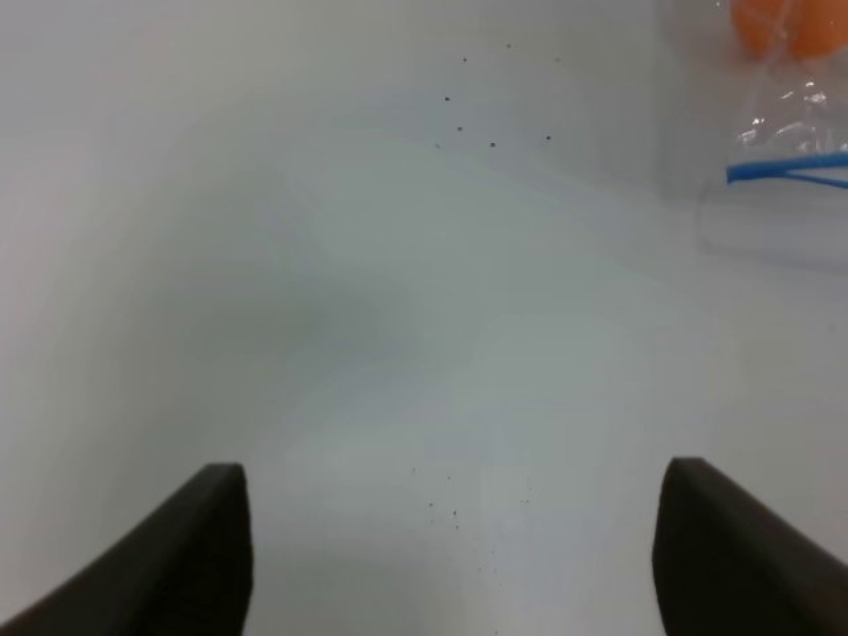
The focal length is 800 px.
the blue strip @ [778, 168] left or right of hand: right
remaining TCP advance to the blue strip @ [778, 168]: 0.345 meters
